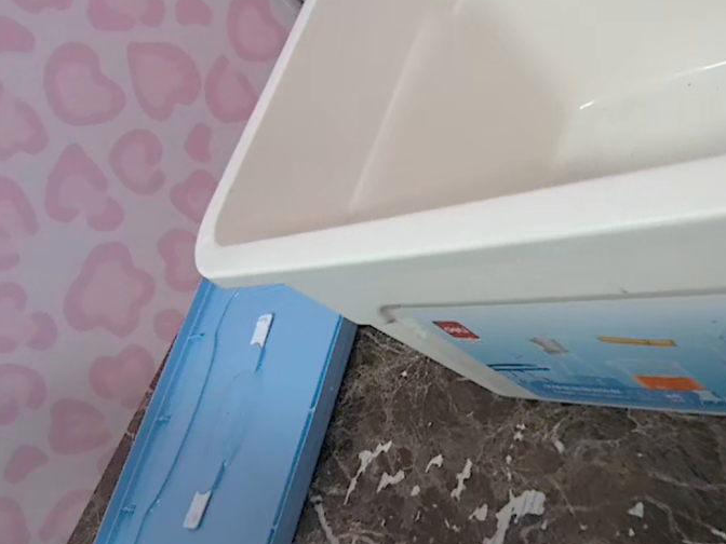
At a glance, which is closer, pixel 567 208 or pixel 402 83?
pixel 567 208

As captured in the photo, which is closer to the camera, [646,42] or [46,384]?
[646,42]

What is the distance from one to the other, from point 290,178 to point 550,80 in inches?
7.14

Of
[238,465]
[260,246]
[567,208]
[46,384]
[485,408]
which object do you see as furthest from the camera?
[46,384]

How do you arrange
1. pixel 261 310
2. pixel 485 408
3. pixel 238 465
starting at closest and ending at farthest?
1. pixel 485 408
2. pixel 238 465
3. pixel 261 310

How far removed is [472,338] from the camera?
29.0 centimetres

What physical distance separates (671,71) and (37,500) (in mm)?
687

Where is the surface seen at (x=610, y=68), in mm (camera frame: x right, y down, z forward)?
(143, -107, 406)

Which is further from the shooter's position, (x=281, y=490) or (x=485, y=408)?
(x=281, y=490)

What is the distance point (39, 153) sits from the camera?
74.3 cm

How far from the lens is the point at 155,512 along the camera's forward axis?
587 mm

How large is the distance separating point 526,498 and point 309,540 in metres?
0.162

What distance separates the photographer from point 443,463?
1.284 feet

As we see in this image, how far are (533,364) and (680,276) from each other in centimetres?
11.7

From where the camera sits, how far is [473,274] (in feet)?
0.724

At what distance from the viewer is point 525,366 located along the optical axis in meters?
0.298

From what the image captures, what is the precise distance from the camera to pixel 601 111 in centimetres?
42.3

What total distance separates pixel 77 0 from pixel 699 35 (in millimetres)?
599

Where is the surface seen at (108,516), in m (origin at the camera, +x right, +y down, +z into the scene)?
(-0.205, 0.193, 0.623)

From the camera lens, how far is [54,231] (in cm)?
75.2

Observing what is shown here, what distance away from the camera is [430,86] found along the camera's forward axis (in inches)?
15.04

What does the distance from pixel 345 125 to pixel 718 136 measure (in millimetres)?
187

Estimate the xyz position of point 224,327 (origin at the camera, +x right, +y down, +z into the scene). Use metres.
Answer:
(-0.117, 0.049, 0.660)
